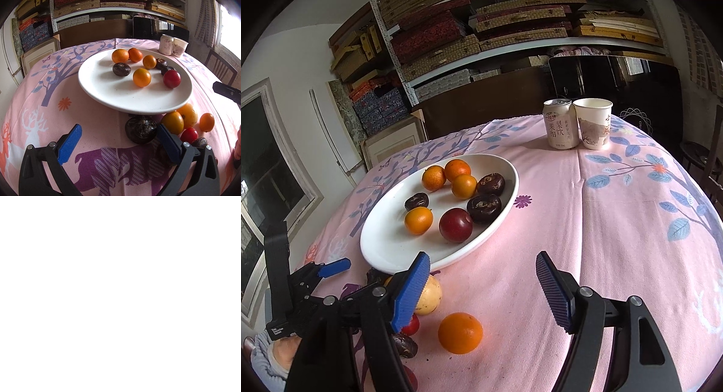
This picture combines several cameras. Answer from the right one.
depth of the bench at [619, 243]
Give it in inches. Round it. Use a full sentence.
From where the picture was taken, the bench at [619, 243] is about 6in away.
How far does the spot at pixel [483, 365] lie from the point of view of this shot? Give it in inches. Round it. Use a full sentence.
From the look of it, the spot at pixel [483, 365] is 4in from the camera.
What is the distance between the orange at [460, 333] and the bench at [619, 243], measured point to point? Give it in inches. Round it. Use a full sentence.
The distance from the orange at [460, 333] to the bench at [619, 243] is 7in.
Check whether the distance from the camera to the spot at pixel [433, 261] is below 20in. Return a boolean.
True
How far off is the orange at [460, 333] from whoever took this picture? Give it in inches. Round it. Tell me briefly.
The camera is separated from the orange at [460, 333] by 4in.
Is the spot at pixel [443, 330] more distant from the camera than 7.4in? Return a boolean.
False
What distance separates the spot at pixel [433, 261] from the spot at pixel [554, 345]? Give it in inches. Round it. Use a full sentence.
The estimated distance from the spot at pixel [554, 345] to the spot at pixel [433, 261] is 6in.
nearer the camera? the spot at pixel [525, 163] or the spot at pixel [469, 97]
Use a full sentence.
In this photo, of the spot at pixel [525, 163] and the spot at pixel [469, 97], the one closer to the camera is the spot at pixel [525, 163].
